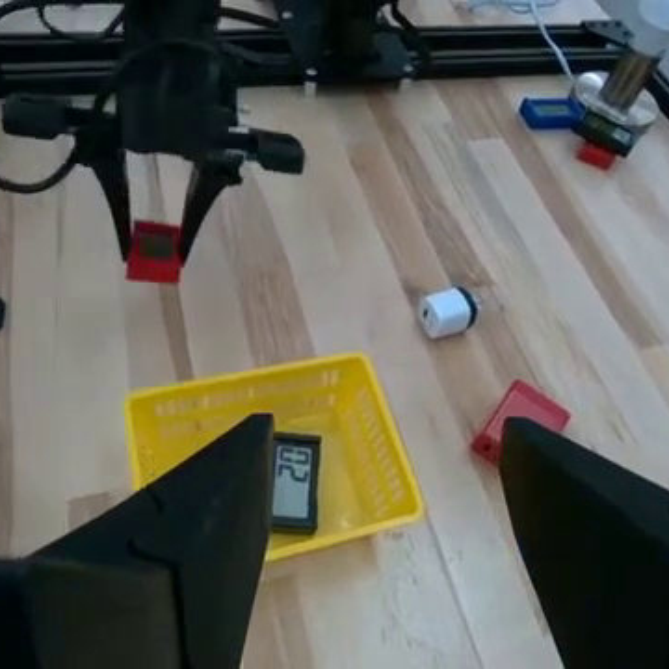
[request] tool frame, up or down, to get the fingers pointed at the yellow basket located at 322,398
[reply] down
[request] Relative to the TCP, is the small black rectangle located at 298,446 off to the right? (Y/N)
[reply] N
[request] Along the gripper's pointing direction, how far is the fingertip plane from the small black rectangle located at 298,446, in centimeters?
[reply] 24.2 cm
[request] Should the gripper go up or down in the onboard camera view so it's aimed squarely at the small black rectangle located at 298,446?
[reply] down
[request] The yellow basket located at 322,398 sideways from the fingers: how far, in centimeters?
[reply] left by 2.0 cm
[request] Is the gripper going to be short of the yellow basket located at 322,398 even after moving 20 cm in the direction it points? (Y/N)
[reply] Y
